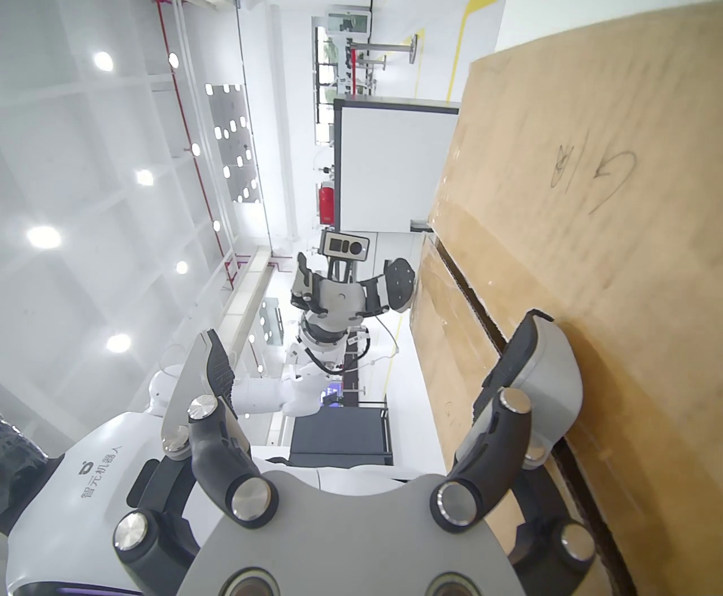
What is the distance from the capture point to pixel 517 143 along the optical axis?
0.446 feet

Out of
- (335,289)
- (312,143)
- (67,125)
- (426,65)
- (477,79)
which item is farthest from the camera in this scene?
(312,143)

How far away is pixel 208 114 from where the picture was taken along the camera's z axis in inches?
195.40

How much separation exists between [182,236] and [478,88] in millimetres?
5878

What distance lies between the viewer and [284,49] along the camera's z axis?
14.024 feet

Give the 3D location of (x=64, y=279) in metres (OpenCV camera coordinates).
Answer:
(-3.578, -0.275, 3.139)

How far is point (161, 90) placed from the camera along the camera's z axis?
423.3 cm

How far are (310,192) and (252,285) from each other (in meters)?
2.314

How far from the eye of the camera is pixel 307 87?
4610 mm

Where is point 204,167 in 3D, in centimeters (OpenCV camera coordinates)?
(-303.1, -260.3, 525.7)

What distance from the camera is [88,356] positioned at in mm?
3442

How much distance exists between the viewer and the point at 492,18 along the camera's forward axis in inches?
55.45

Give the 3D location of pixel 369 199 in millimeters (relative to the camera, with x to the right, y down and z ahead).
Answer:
(31, -309, 846)

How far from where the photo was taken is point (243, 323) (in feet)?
17.749

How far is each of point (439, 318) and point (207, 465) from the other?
0.203 meters

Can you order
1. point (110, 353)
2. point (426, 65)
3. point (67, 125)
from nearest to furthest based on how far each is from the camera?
1. point (426, 65)
2. point (67, 125)
3. point (110, 353)

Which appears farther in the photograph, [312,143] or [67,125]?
[312,143]

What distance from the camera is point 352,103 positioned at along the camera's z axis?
68.6cm

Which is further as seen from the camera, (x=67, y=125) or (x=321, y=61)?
(x=321, y=61)

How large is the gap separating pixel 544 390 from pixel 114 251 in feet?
16.769

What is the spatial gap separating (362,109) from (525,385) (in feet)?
2.657

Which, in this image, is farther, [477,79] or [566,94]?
[477,79]

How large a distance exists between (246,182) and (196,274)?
2244 millimetres
